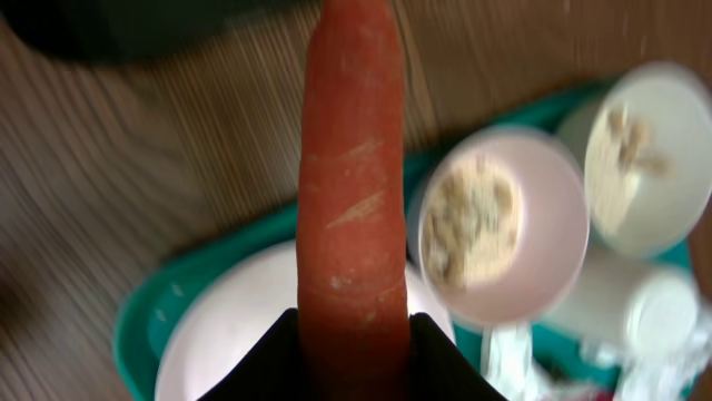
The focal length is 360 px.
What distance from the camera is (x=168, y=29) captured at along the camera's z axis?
19.3 centimetres

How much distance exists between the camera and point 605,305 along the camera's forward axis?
21.2cm

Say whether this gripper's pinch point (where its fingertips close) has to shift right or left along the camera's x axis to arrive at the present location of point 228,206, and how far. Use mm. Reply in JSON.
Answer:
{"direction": "left", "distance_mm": 77}

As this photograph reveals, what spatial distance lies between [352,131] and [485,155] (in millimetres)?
181

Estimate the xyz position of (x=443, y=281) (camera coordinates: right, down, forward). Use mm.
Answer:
(58, 53, 243)

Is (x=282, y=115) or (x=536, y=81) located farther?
(x=536, y=81)

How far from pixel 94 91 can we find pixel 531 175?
265 millimetres

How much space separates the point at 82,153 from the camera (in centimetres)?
19.5

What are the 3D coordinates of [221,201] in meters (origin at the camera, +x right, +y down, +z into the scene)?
(-0.081, 0.000, 0.217)

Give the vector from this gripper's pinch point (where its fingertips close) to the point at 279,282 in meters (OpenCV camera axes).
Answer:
(-0.046, 0.015, 0.124)

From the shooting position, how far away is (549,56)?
26.6 centimetres

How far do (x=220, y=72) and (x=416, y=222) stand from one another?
143 mm

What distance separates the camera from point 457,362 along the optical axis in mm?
66

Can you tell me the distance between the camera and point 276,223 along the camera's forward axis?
218 mm

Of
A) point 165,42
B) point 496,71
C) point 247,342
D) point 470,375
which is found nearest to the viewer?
point 470,375

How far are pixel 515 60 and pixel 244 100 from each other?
191 mm

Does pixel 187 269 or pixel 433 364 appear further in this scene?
pixel 187 269

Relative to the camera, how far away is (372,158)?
0.078 m

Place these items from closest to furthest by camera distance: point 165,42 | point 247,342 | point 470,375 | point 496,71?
point 470,375 → point 165,42 → point 247,342 → point 496,71

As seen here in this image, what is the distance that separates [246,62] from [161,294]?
144mm

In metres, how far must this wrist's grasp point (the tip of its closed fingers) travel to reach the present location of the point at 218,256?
0.144

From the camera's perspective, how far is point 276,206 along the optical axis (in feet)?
0.742

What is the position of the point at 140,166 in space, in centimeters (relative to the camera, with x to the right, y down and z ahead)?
(-12.3, -2.0, 20.3)

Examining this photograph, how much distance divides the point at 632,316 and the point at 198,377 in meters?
0.252

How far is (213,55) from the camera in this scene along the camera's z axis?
0.676 feet

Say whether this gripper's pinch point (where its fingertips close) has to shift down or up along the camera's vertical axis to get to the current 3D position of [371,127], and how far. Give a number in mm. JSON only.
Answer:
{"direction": "up", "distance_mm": 50}

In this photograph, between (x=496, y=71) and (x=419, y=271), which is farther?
(x=496, y=71)
